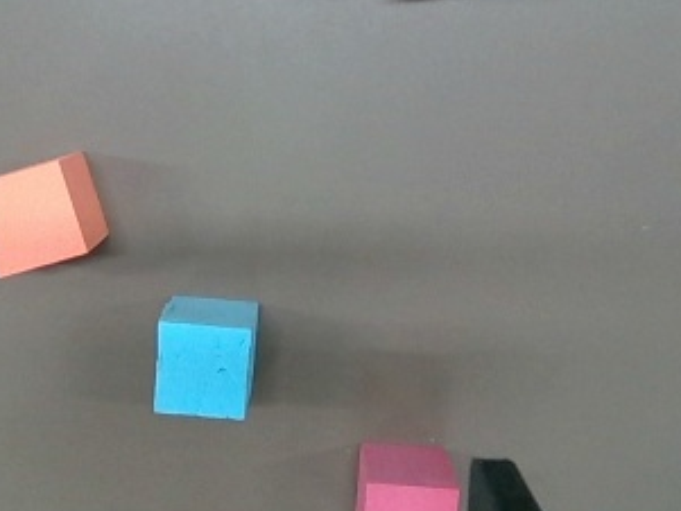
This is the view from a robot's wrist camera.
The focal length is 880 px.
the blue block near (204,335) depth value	53.8cm
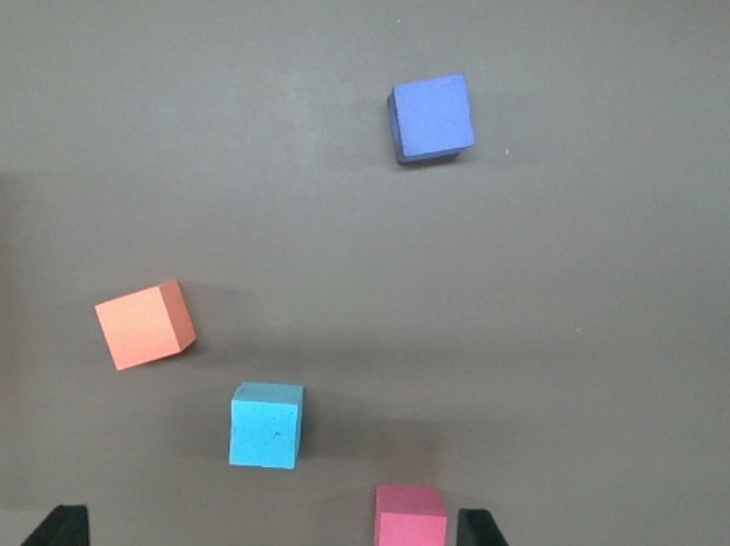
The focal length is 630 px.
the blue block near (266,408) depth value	53.8cm
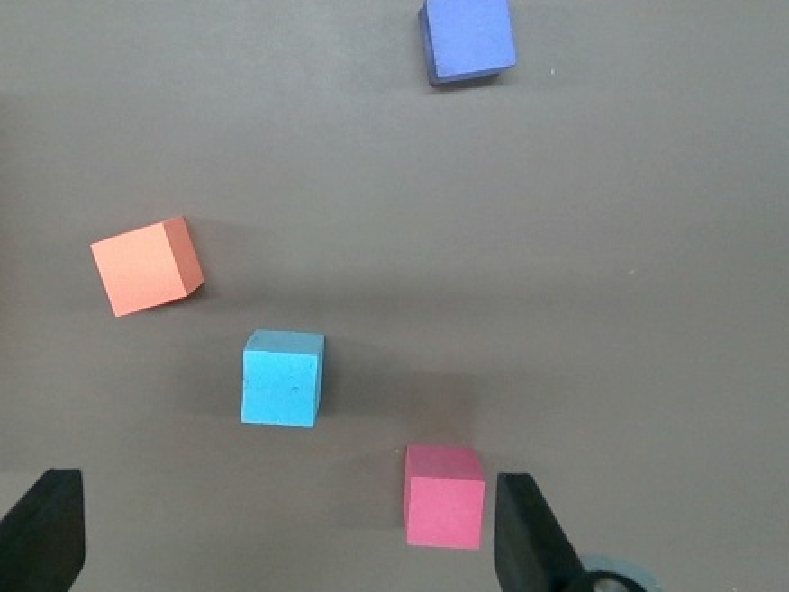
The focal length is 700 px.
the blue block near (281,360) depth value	53.8cm
